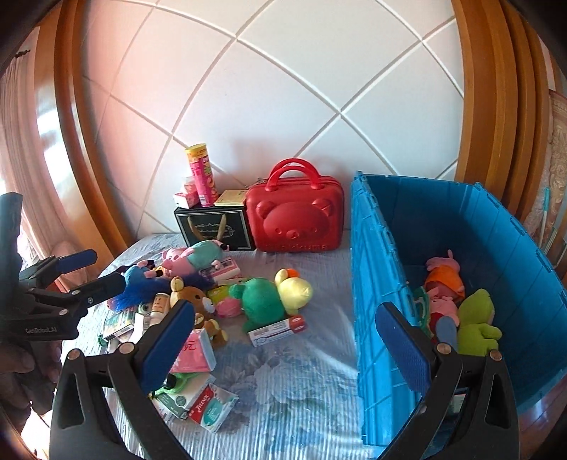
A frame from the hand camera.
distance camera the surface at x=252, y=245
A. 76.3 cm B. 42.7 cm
A
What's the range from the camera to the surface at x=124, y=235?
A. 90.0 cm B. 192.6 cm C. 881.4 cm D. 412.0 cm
A
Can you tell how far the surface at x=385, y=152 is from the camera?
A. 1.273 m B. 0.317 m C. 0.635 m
C
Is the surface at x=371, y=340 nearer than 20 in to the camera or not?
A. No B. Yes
B
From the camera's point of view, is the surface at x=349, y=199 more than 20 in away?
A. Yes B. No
A
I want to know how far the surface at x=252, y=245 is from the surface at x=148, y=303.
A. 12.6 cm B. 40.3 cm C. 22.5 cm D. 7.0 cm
B
